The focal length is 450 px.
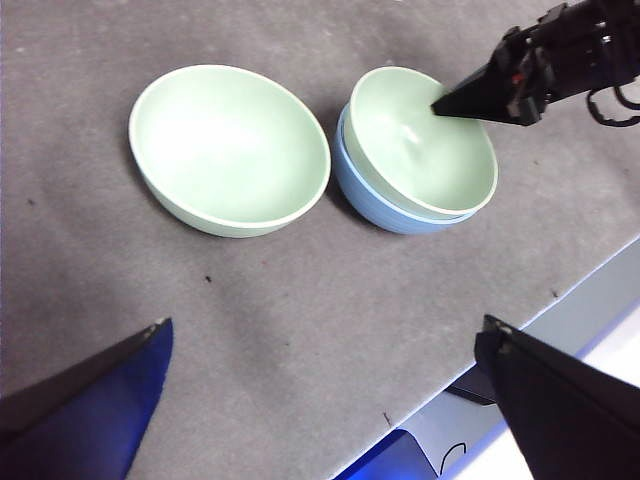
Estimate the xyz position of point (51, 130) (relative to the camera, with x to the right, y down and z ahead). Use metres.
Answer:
(-0.199, -0.080, 0.330)

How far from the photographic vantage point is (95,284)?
0.961 feet

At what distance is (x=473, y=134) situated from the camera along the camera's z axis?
15.93 inches

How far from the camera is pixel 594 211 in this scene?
520 millimetres

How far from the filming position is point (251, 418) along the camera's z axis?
0.291 metres

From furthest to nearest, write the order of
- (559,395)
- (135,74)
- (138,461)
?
1. (135,74)
2. (138,461)
3. (559,395)

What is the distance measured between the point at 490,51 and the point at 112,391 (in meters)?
0.625

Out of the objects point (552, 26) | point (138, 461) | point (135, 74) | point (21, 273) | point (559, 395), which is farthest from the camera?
point (135, 74)

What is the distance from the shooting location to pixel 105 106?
1.164 feet

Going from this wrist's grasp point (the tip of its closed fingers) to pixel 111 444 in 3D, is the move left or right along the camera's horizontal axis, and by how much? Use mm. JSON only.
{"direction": "left", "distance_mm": 47}

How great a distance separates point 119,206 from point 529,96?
0.308 m

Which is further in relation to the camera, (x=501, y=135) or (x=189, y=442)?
(x=501, y=135)

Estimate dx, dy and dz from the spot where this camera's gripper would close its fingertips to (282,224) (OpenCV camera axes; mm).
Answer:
(-30, -38, 172)

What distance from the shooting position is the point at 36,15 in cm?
36.9

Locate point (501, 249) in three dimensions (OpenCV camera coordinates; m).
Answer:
(0.168, 0.009, 0.440)

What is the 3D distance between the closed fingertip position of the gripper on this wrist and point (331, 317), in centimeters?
21.2

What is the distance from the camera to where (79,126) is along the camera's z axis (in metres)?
0.339

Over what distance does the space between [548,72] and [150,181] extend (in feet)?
0.930

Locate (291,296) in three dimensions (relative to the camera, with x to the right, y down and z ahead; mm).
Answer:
(-27, 42, 339)

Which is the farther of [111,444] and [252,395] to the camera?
[252,395]

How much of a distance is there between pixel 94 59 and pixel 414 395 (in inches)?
14.42

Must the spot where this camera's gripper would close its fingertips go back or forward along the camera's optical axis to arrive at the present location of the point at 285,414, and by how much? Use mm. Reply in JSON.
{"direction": "forward", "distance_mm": 167}

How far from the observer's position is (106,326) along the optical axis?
284mm

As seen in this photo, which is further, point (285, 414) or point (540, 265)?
point (540, 265)

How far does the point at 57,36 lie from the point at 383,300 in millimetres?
339

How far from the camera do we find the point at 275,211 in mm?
334

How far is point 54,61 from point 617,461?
1.384ft
